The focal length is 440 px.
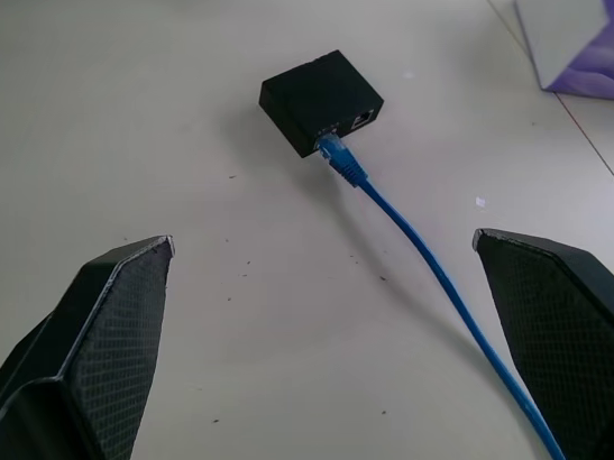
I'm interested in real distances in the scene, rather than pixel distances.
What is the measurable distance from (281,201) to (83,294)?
17.0 cm

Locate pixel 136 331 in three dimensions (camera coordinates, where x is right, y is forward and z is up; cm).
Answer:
(-3.0, 7.6, -1.8)

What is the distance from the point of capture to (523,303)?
0.280 feet

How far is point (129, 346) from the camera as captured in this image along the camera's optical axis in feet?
0.24

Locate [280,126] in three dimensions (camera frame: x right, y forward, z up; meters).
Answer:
(-0.015, 0.248, 0.058)

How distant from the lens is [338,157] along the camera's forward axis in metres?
0.23

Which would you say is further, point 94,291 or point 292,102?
point 292,102

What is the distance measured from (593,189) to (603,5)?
11.0cm

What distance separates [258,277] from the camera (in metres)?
0.21

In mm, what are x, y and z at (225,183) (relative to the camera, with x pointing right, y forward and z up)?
(-43, 232, 25)

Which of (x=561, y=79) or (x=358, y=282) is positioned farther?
(x=561, y=79)

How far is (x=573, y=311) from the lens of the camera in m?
0.07

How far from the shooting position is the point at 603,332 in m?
0.07

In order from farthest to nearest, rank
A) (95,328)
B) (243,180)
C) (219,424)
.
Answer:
(243,180)
(219,424)
(95,328)

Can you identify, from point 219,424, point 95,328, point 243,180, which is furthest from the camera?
point 243,180

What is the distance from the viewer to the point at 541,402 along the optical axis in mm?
80

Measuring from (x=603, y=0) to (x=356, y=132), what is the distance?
16.9cm

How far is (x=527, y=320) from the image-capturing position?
8.4cm

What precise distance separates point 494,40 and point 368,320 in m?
0.24

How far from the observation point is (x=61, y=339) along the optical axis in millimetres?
59

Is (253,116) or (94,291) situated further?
(253,116)

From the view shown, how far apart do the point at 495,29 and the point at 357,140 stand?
168mm

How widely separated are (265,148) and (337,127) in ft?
0.14
